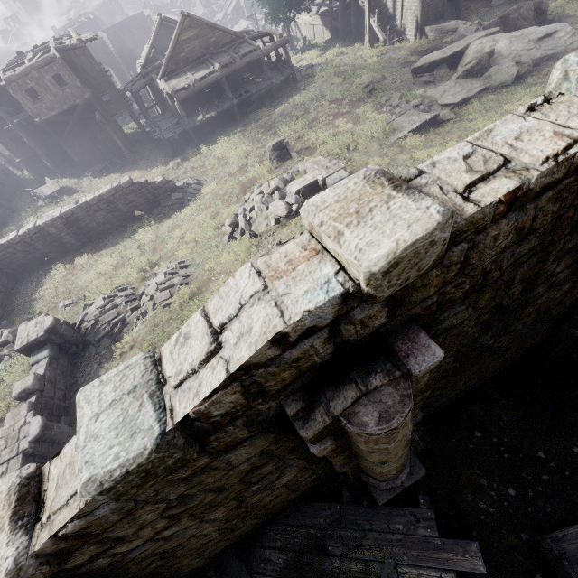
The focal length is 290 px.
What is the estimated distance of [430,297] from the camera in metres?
2.34

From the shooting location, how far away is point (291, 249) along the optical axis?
203 cm

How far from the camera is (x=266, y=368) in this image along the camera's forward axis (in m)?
1.89

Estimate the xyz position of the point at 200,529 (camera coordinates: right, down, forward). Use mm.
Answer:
(-1163, 3146, 3777)

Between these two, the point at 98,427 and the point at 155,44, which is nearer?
the point at 98,427

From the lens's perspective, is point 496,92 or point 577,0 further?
point 577,0

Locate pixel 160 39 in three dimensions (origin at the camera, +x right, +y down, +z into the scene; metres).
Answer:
(-14.97, -29.05, 33.62)

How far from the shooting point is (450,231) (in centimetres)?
169

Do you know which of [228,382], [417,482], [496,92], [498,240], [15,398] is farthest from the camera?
[496,92]

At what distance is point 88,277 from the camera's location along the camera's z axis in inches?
653

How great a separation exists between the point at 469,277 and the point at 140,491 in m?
3.00

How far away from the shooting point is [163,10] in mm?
78500

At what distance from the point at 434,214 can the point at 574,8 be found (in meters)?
36.7

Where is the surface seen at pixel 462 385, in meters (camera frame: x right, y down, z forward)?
(3.39, 1.88, 5.64)

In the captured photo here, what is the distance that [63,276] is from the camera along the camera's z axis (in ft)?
58.3

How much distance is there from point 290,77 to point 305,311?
36.6 m

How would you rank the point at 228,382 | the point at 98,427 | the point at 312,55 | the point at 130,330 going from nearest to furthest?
the point at 228,382 < the point at 98,427 < the point at 130,330 < the point at 312,55

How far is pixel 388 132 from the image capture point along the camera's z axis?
630 inches

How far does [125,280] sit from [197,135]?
1946 centimetres

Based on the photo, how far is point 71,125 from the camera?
26.8 m

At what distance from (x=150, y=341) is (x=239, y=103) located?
26.7 m

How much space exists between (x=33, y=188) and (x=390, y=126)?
36850mm
